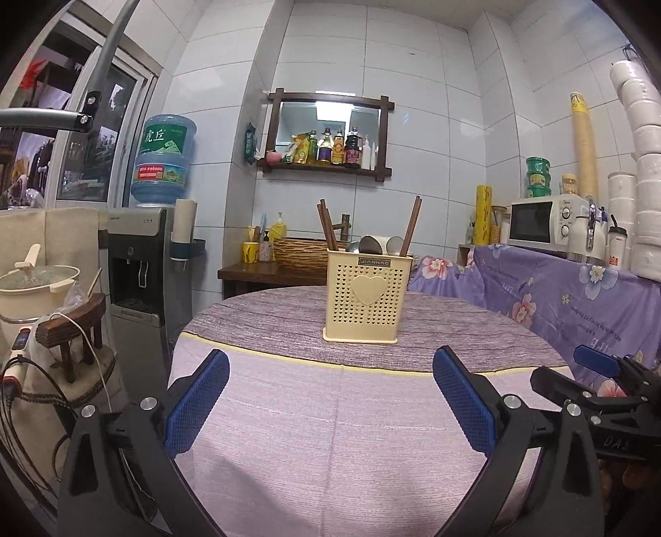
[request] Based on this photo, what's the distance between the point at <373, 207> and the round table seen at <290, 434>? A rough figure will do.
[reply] 137 centimeters
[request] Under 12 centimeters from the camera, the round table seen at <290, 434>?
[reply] no
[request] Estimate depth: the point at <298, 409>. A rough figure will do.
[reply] 24 centimeters
